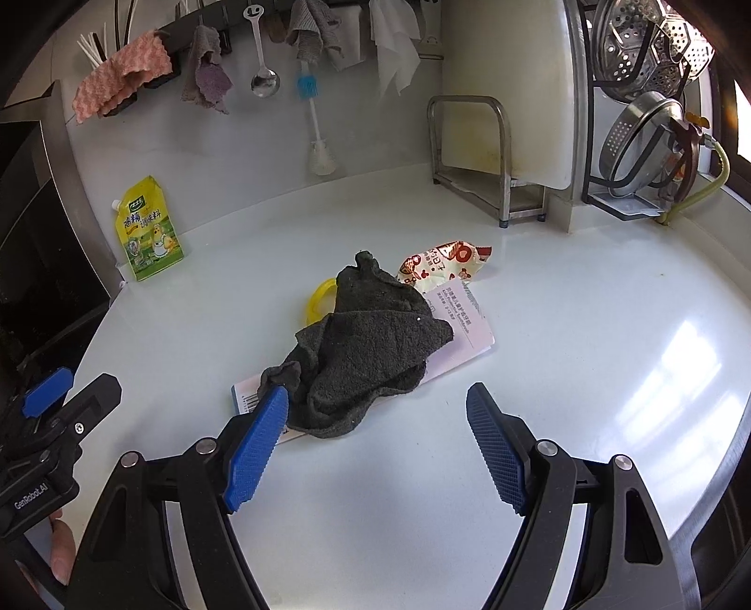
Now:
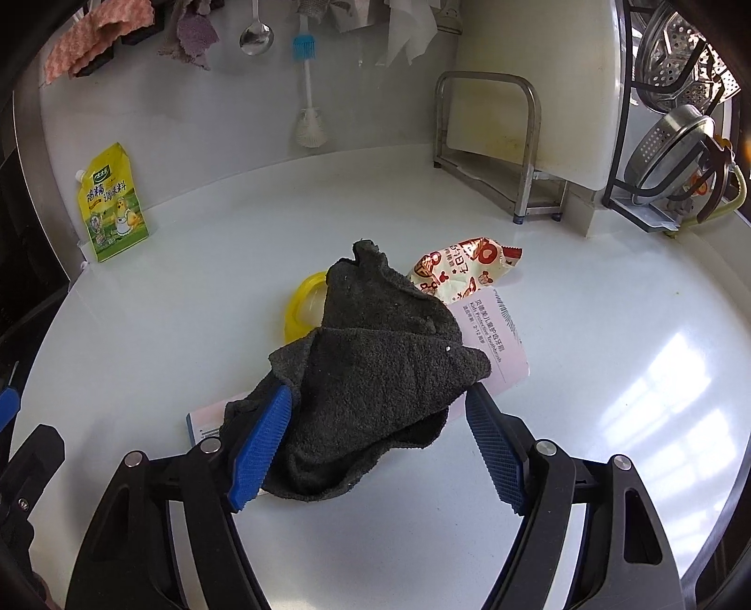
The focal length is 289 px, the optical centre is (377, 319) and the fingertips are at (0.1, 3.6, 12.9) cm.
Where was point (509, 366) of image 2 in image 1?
[476, 335]
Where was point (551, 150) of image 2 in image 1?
[523, 159]
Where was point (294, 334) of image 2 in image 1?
[313, 319]
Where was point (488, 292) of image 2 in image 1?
[457, 281]
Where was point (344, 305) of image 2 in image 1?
[348, 297]
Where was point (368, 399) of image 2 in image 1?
[363, 355]
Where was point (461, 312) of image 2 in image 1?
[435, 297]
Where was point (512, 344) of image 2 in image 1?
[477, 319]
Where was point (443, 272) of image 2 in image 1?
[424, 270]
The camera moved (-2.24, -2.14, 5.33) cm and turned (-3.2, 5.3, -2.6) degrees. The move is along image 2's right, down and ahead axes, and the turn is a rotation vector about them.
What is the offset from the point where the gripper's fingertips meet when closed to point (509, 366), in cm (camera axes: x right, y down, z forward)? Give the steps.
In image 1: (476, 335)
Lens distortion: too large to triangulate
Estimated depth ≈ 13.7 cm
Right of the camera ≈ 6.9 cm
Down from the camera ≈ 2.4 cm
From the fingertips = (right, down, depth) - fingertips = (6.9, 2.4, 13.7) - (0.1, 3.6, 12.9) = (6.8, -1.2, 0.8) cm
Would closing now pinch that exact spot? no
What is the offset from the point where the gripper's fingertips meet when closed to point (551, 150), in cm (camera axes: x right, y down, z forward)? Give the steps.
In image 1: (523, 159)
Lens distortion: too large to triangulate
Estimated depth ≈ 20.4 cm
Right of the camera ≈ 16.8 cm
Down from the camera ≈ -16.3 cm
From the fingertips = (right, down, depth) - fingertips = (16.8, -16.3, 20.4) - (0.1, 3.6, 12.9) = (16.7, -19.9, 7.5) cm
Would closing now pinch that exact spot? no
